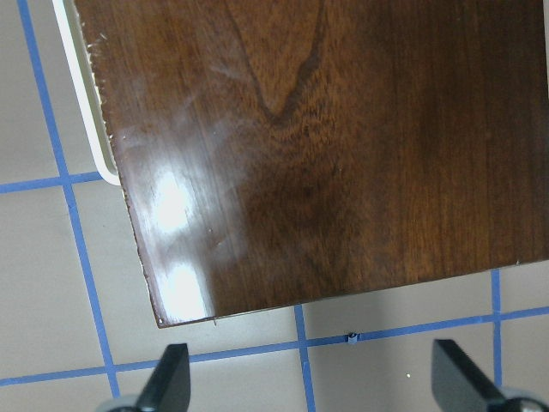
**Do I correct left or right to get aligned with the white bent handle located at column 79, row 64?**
Left.

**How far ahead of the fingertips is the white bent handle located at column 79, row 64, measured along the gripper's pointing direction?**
134 mm.

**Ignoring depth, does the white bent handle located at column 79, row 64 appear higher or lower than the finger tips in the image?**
Higher.

